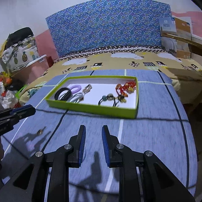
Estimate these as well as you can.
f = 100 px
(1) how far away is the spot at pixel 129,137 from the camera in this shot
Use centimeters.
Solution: 18 centimeters
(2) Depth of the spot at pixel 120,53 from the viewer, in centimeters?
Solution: 97 centimeters
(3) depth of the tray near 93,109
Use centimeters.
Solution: 23 centimeters
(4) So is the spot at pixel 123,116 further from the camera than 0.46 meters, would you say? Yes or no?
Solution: No
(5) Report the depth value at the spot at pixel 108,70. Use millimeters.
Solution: 439 millimeters
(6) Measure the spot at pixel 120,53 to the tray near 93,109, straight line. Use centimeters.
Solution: 96 centimeters
